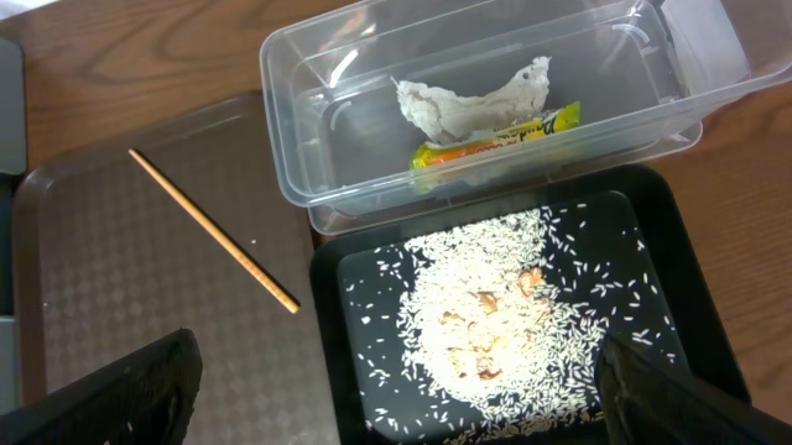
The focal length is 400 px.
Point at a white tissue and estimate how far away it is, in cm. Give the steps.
Position in the image: (447, 115)
Edge pixels: (404, 116), (548, 90)
Apparent size = sqrt((548 - 404)**2 + (116 - 90)**2) = 146 px
Physical size ~ 11.8 cm
Depth = focal length * physical size / apparent size = 400 * 11.8 / 146 = 32.3 cm
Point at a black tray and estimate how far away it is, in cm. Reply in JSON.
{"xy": [634, 181], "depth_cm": 30.6}
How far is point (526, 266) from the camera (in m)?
0.33
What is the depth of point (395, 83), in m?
0.37
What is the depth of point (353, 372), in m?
0.33
